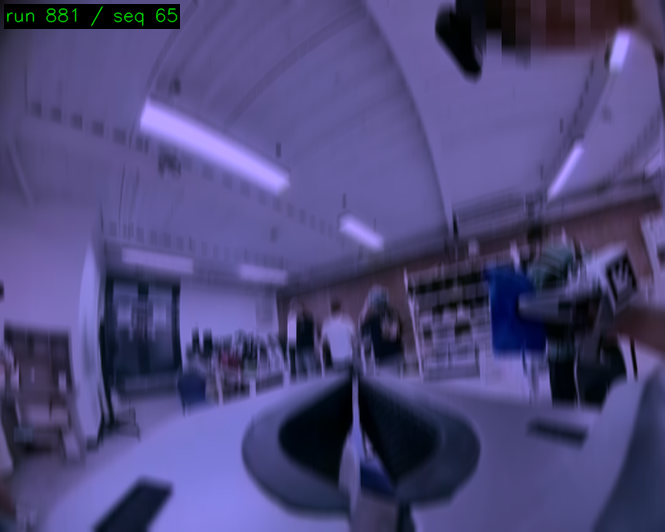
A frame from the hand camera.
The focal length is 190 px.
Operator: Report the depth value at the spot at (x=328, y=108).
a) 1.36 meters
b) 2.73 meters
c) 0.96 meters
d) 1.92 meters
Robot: a
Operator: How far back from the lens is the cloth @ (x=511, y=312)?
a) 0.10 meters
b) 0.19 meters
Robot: b
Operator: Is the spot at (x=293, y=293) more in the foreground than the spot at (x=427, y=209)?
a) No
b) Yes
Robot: a
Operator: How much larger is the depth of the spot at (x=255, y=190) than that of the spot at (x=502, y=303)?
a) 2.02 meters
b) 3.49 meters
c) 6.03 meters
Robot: a
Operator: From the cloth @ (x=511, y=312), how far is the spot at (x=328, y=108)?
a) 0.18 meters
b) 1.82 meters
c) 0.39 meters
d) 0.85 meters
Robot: b
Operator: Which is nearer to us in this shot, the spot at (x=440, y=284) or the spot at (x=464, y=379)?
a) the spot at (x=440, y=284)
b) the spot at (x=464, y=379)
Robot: b
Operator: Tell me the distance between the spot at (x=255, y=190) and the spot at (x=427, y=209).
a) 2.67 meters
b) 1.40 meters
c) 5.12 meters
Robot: a
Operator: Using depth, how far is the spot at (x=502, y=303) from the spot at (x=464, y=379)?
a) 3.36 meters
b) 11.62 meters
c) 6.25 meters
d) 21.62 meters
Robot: a
